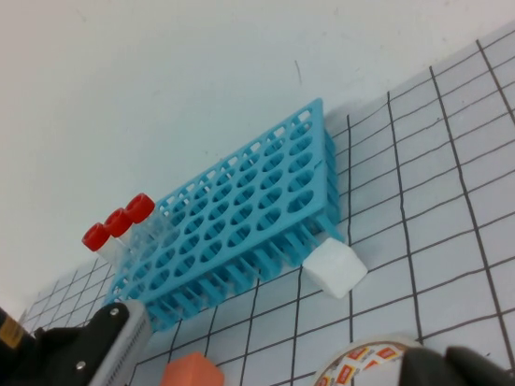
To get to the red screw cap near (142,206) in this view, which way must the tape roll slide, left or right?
left

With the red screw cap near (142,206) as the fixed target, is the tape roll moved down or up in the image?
up

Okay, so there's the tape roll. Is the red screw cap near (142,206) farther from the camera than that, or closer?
farther

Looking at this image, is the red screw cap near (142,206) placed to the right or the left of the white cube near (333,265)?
left

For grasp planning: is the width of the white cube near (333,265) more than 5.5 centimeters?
no

